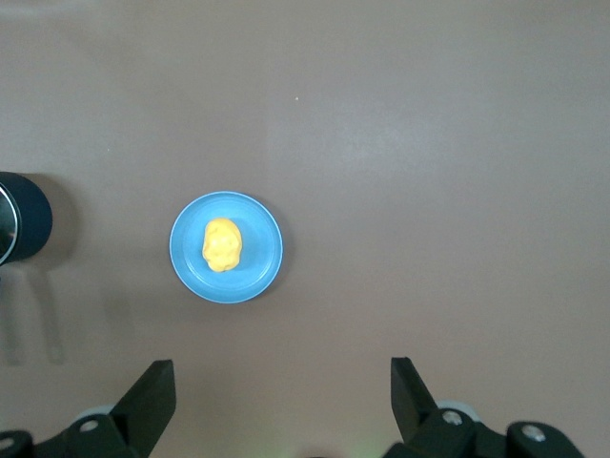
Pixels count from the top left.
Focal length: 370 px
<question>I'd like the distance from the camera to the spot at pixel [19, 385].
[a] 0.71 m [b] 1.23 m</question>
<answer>[a]</answer>
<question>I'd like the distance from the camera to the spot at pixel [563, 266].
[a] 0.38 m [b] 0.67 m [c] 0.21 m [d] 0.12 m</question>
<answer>[b]</answer>
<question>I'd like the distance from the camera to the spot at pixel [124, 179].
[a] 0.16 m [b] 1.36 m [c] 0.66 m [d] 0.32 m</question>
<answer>[c]</answer>
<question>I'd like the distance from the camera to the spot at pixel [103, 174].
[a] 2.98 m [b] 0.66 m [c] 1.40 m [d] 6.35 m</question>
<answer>[b]</answer>
